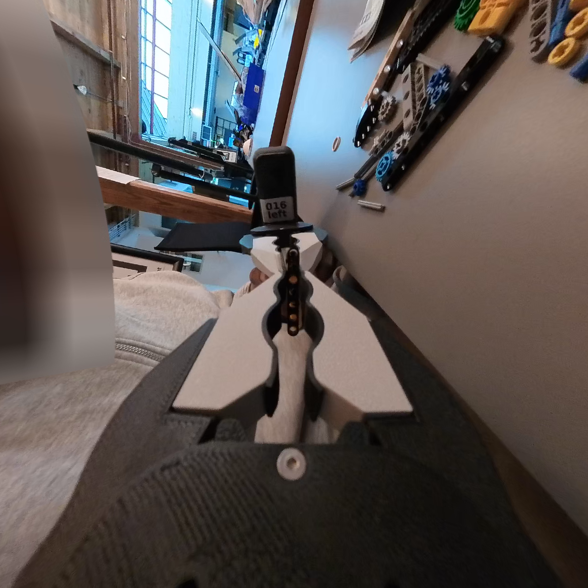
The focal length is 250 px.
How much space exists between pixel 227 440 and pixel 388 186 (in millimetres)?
190

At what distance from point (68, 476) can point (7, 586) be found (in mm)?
47

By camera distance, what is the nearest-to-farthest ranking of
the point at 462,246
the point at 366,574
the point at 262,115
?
the point at 366,574 < the point at 462,246 < the point at 262,115

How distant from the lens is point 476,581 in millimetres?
37

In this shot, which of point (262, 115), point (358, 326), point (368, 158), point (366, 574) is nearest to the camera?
point (366, 574)

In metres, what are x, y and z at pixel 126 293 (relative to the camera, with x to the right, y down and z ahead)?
(-0.208, -0.001, 0.306)

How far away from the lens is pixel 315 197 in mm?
352

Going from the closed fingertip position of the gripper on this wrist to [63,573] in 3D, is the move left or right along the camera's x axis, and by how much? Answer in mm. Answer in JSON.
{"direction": "left", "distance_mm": 35}

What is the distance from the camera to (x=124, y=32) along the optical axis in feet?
14.21

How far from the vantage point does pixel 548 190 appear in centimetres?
9.4

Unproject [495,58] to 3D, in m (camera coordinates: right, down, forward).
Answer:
(0.100, -0.117, 0.123)

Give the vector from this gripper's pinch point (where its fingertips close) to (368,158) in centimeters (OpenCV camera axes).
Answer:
(6.9, -11.1, 7.5)

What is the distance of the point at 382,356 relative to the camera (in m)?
0.08

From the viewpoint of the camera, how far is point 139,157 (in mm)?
703

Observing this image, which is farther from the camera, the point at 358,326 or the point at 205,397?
the point at 358,326

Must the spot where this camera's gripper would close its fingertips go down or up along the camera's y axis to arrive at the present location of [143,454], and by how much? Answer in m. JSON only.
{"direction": "down", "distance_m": 0.050}

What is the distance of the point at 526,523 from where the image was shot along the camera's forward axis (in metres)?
0.09

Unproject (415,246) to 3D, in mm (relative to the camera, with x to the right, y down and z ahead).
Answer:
(76, -30, 155)

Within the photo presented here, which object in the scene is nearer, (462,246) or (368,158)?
(462,246)

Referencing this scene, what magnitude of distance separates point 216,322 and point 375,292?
0.428 feet

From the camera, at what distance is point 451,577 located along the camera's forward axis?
0.04 metres

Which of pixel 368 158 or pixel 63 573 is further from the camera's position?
pixel 368 158

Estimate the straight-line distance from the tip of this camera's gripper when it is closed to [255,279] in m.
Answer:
0.15

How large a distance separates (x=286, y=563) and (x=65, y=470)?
19.9cm

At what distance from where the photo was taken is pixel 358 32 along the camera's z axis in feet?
0.89

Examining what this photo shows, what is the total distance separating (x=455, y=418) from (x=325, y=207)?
28.6 centimetres

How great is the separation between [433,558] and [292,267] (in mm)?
123
